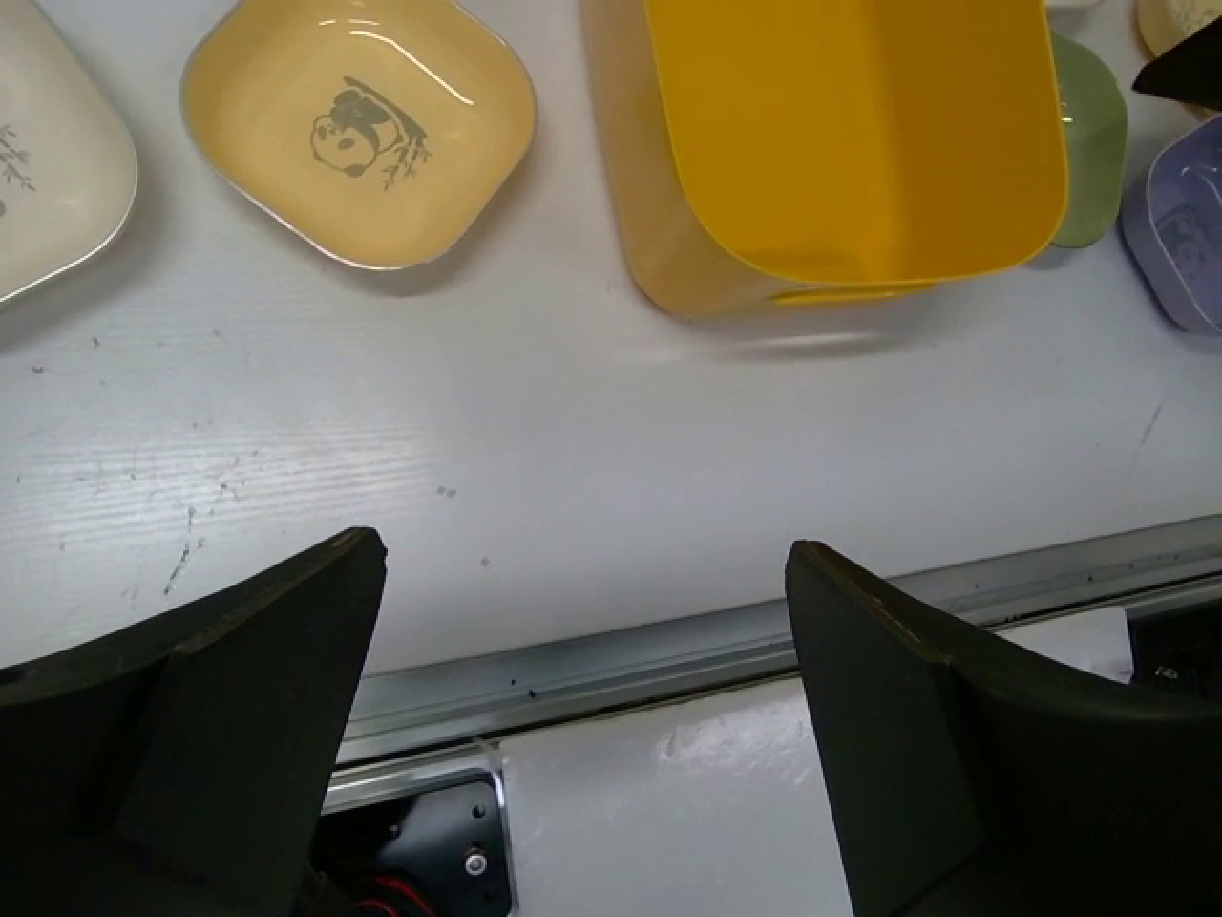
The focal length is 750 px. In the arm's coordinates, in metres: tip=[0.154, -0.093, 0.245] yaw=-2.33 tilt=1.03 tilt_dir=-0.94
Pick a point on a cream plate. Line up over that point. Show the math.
Cream plate: at (65, 144)
Going straight down, the gripper lands at: (464, 552)
Offset right in the picture: about -0.190 m
Offset up in the picture: about 0.186 m
Picture right, in the arm's axes = (cos(yaw), sin(yaw)) = (cos(-2.33), sin(-2.33)) = (-0.688, -0.725)
Picture up, in the arm's axes = (-sin(yaw), cos(yaw)) = (0.725, -0.688)
Move = offset right * picture right + offset up * picture up = -0.190 * (-0.688, -0.725) + 0.186 * (0.725, -0.688) = (0.266, 0.010) m
Target = tip + move = (0.154, -0.093) + (0.266, 0.010) = (0.420, -0.083) m
Distance to move = sqrt(0.266^2 + 0.010^2) = 0.266 m
Lined up before the move (within 0.02 m)? 0.266 >= 0.02, so no
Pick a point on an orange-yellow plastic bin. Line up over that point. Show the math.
Orange-yellow plastic bin: at (808, 151)
Going straight down, the gripper lands at: (464, 552)
Offset right in the picture: about 0.197 m
Offset up in the picture: about 0.243 m
Picture right, in the arm's axes = (cos(yaw), sin(yaw)) = (cos(-2.33), sin(-2.33)) = (-0.688, -0.725)
Picture up, in the arm's axes = (-sin(yaw), cos(yaw)) = (0.725, -0.688)
Move = offset right * picture right + offset up * picture up = 0.197 * (-0.688, -0.725) + 0.243 * (0.725, -0.688) = (0.041, -0.310) m
Target = tip + move = (0.154, -0.093) + (0.041, -0.310) = (0.195, -0.403) m
Distance to move = sqrt(0.041^2 + (-0.310)^2) = 0.313 m
Lined up before the move (within 0.02 m)? 0.313 >= 0.02, so no
